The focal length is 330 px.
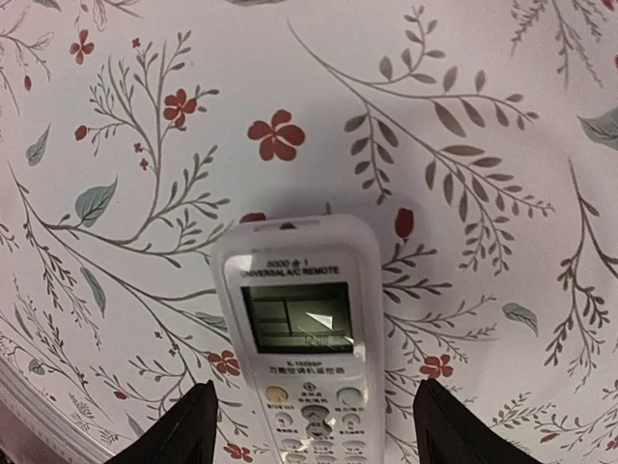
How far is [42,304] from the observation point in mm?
146

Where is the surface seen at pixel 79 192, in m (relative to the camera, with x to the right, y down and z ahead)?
(-0.099, -0.016, 0.117)

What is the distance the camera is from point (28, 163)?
11.8 centimetres

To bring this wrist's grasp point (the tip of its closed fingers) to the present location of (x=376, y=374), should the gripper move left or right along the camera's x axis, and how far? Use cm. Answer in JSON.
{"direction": "right", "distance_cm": 2.0}

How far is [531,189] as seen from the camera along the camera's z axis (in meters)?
0.09

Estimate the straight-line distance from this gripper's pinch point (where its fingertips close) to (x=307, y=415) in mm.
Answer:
19

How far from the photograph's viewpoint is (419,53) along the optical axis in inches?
3.31

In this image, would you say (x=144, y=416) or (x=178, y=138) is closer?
(x=178, y=138)

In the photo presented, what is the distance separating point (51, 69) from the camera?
0.10m

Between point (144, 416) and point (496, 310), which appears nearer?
point (496, 310)

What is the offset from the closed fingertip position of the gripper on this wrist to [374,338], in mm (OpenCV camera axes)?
(18, -21, 1)

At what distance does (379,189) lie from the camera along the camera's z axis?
9.9 cm

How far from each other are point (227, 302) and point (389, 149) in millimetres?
67

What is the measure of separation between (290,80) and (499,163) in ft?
0.23

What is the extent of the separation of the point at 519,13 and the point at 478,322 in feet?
0.35

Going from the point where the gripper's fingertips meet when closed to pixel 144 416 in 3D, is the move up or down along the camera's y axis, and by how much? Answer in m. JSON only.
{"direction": "down", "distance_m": 0.059}

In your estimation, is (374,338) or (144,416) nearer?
(374,338)

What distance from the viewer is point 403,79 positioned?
88 mm

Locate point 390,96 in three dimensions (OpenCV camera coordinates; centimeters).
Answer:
(2.3, -4.0, 9.0)

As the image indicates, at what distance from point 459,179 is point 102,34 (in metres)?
0.14

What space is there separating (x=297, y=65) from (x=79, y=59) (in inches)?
3.63

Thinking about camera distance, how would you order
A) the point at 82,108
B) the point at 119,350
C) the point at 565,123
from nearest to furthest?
the point at 565,123 → the point at 82,108 → the point at 119,350

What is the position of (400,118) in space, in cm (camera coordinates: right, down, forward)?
(2.6, -3.3, 9.1)

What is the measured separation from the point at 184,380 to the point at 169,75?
133 mm

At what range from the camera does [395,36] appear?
0.08 m

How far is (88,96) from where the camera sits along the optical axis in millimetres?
103

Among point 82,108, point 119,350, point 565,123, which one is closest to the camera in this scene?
point 565,123
